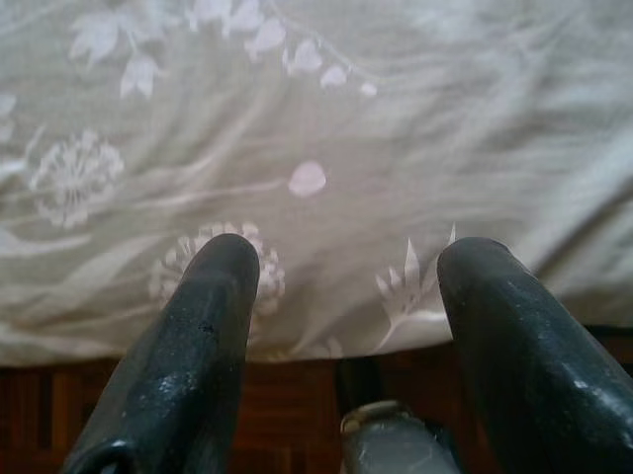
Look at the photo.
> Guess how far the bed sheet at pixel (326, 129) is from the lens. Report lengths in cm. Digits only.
21.6
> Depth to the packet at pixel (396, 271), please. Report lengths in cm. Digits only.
No packet in this image.
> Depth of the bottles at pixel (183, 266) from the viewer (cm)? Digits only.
Not in frame.
